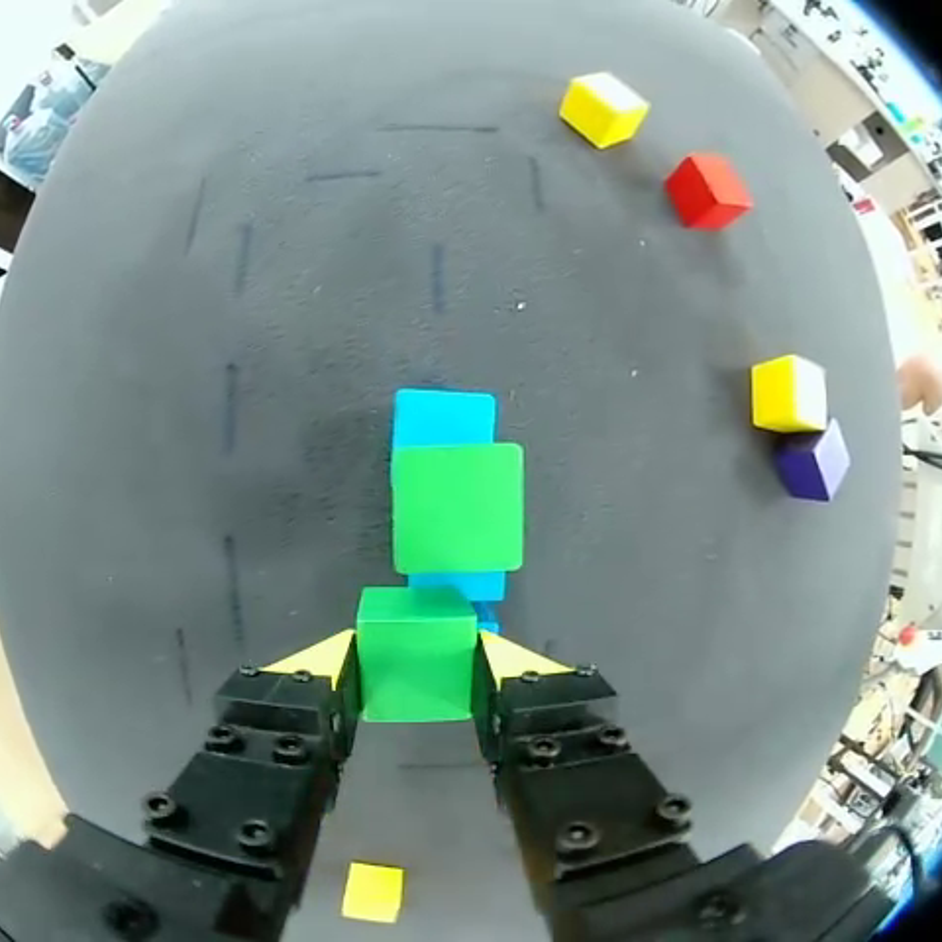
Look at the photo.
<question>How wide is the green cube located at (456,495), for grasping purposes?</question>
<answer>Approximately 3.0 cm.</answer>
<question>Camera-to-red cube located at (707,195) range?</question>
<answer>Approximately 12.0 cm.</answer>
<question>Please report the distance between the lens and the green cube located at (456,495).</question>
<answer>Approximately 9.3 cm.</answer>
